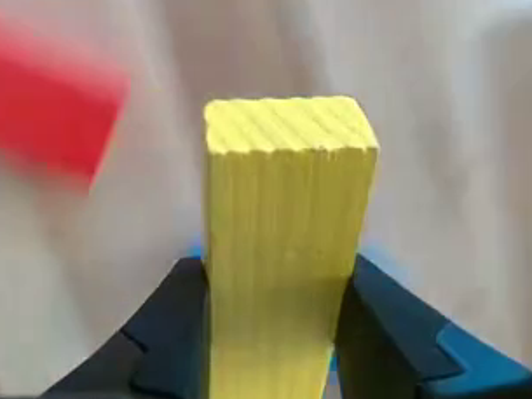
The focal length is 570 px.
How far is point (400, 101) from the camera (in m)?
0.19
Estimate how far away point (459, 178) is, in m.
0.19
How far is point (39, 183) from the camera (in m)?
0.18
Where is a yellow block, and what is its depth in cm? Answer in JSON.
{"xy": [292, 147], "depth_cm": 7.7}
